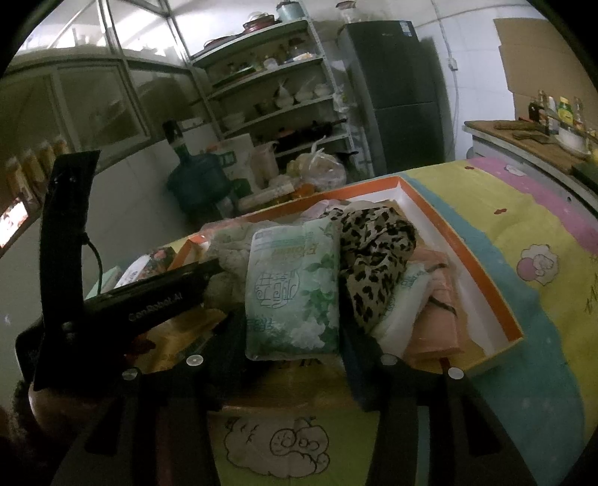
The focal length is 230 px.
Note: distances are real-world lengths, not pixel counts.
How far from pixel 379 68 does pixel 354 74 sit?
0.876 ft

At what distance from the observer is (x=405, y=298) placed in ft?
0.37

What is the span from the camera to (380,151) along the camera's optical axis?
161.2 cm

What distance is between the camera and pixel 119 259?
56.8 centimetres

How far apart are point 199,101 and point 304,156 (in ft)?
3.98

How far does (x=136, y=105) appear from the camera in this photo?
32.01 inches

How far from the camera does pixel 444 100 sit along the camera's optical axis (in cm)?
126.5

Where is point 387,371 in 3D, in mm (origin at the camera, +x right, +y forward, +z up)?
(32, 68, -40)

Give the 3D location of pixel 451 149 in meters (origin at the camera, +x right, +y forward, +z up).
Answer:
(1.398, 1.536, 0.945)

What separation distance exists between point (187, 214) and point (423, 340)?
105.7 centimetres

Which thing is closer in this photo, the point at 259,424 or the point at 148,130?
the point at 259,424

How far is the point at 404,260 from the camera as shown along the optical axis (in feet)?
0.41

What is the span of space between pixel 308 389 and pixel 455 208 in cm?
23.8

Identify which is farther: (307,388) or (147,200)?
(147,200)

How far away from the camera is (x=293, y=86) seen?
157.9cm

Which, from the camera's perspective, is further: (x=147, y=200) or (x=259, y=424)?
(x=147, y=200)

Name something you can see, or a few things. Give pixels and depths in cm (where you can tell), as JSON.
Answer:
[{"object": "bench", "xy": [542, 231]}, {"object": "leopard cloth", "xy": [378, 254], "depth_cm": 12.3}, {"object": "tissue pack", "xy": [295, 288], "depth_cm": 11.1}]

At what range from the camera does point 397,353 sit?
0.10 meters
